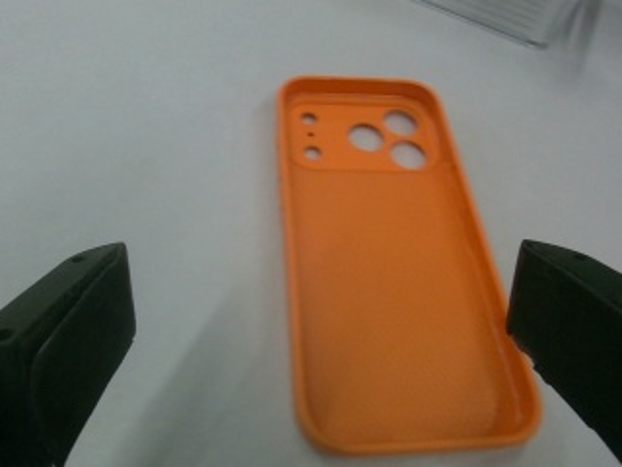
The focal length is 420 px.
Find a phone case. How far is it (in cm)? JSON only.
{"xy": [413, 380], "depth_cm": 13.3}
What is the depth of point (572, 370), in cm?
7.2
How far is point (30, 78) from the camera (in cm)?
18.8
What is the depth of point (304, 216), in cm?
16.3
